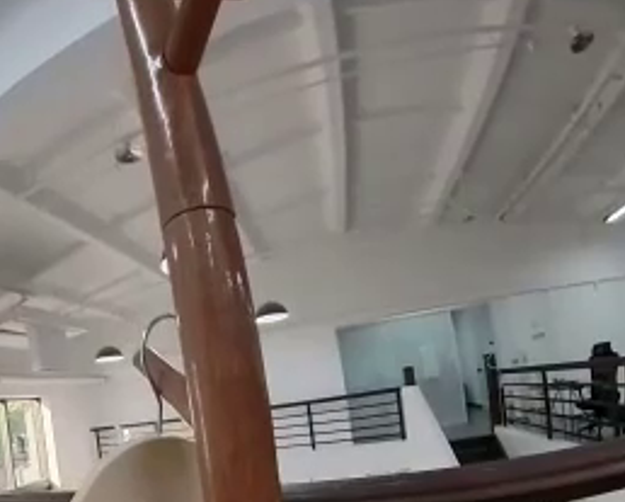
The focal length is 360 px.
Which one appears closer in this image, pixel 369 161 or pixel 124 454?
pixel 124 454

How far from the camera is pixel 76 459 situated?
4.682 metres

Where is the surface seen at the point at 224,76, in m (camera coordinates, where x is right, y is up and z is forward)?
(-0.637, 1.518, 3.250)

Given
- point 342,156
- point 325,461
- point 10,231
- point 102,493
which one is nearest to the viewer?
point 102,493

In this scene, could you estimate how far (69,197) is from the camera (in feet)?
10.904

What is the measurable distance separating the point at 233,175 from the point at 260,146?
509mm

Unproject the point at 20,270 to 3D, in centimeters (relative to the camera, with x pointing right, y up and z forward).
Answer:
(-349.5, 1.2, 368.2)

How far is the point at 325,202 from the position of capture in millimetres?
5716

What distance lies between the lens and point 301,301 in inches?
243.76

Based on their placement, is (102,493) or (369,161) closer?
(102,493)

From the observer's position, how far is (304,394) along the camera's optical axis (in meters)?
5.869

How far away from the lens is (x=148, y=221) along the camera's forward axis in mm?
4326

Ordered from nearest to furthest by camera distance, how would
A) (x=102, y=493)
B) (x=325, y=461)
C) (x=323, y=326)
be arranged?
(x=102, y=493) → (x=325, y=461) → (x=323, y=326)

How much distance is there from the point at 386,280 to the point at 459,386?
198.9 cm

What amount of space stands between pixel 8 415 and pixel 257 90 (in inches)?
223.80

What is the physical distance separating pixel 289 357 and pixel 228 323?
6.187m

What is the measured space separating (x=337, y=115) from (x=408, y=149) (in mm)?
1302

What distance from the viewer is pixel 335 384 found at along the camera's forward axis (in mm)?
5933

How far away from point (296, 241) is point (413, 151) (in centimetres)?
227.4

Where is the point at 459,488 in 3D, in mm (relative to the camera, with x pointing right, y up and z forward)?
(280, -362, 576)

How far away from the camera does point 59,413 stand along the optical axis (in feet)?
15.639

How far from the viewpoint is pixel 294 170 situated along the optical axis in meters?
4.848

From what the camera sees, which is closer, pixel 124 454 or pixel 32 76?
pixel 124 454
